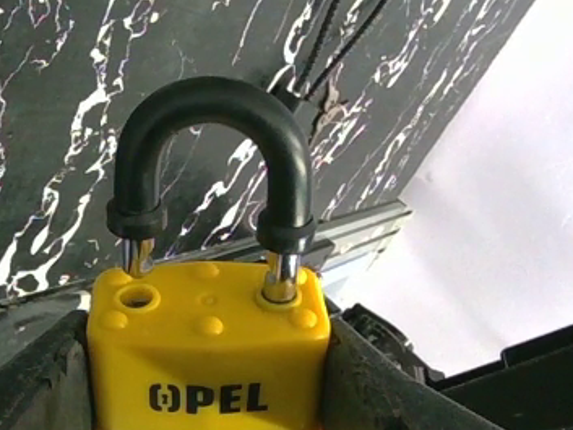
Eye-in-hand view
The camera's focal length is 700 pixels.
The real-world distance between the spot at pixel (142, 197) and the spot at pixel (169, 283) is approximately 0.7 in.
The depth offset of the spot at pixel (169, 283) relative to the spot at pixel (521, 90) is -24.3 in.
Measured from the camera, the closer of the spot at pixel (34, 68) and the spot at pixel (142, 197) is the spot at pixel (142, 197).
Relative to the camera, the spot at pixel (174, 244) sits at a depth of 16.2 in.
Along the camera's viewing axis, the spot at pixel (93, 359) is 4.7 in out.
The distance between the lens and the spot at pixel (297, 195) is 4.6 in.
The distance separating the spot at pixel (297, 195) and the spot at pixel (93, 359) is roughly 1.8 in.
